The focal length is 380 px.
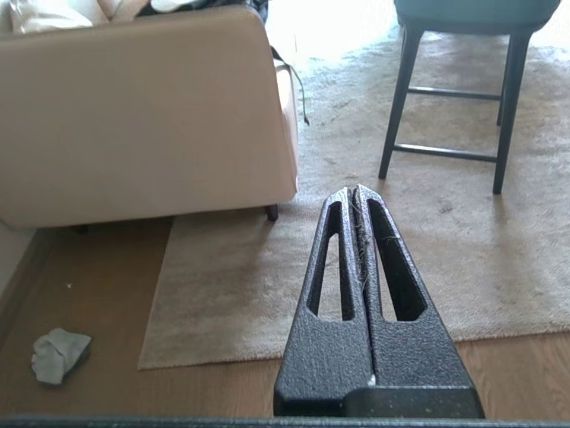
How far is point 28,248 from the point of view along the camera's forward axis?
4.040ft

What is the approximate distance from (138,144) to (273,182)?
33.4 centimetres

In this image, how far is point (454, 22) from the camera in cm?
83.3

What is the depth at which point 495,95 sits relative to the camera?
49.51 inches

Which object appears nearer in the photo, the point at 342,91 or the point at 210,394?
the point at 210,394

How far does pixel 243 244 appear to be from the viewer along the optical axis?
3.879 ft

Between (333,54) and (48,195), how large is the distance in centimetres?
135.2

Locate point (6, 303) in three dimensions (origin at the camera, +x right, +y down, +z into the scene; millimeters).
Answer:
(-768, 248, 1133)

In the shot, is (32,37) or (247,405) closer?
(32,37)

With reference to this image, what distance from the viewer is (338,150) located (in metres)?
1.39

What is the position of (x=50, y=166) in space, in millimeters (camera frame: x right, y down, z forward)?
(-564, -115, 980)

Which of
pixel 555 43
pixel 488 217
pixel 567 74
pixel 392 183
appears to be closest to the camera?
pixel 488 217

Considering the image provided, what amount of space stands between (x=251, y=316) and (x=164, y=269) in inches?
12.70

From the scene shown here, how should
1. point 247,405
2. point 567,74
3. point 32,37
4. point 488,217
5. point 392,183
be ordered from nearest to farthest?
point 32,37, point 247,405, point 488,217, point 392,183, point 567,74

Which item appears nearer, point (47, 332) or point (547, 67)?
point (47, 332)

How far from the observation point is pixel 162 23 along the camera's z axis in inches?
28.27

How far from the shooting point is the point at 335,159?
1357 mm

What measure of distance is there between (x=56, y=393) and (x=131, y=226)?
1.687 ft

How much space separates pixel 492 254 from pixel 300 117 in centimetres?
88.5

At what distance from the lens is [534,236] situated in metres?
1.03

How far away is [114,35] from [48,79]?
7.11 inches

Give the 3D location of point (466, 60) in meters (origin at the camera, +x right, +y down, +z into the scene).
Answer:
(0.818, -0.691, 1.646)

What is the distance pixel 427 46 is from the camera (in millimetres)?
1764
